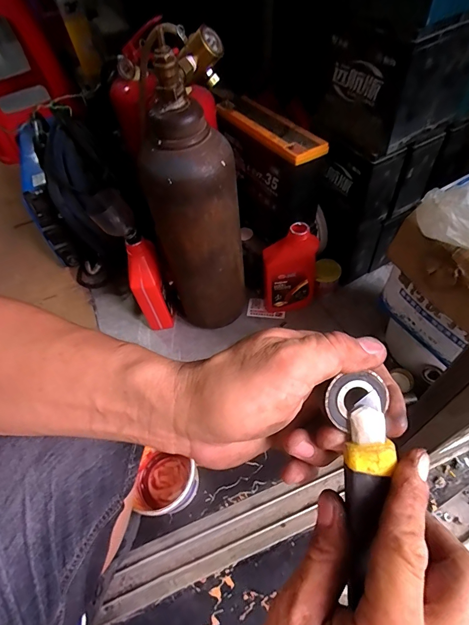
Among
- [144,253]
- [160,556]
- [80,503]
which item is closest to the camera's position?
[80,503]

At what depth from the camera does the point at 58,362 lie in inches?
8.78

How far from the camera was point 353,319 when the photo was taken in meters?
0.815

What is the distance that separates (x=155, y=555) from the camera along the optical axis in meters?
0.578

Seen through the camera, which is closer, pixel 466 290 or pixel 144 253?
pixel 466 290

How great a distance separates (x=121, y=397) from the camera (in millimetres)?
210

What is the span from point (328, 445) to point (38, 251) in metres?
1.209

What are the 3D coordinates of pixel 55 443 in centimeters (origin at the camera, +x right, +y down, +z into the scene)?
(-14.0, 10.2, 27.6)

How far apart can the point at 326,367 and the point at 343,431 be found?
4.6cm

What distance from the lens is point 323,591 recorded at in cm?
18.6

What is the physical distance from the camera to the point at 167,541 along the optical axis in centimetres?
58.9

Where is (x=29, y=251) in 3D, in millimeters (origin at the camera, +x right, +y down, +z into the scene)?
(-674, -201, 1162)

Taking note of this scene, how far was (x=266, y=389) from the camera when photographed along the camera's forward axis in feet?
0.585

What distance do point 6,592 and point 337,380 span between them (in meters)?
0.305

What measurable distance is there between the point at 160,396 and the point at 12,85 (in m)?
1.884

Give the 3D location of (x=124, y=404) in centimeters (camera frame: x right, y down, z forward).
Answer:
(-6.5, 5.5, 21.0)

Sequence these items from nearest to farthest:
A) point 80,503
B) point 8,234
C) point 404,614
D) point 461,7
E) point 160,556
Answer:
1. point 404,614
2. point 80,503
3. point 461,7
4. point 160,556
5. point 8,234

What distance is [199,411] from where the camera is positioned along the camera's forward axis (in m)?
0.186

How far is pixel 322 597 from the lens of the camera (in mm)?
185

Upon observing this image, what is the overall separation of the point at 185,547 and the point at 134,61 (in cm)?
88.9

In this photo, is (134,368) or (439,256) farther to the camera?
(439,256)

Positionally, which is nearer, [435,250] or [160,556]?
[435,250]

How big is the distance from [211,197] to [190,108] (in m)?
0.118
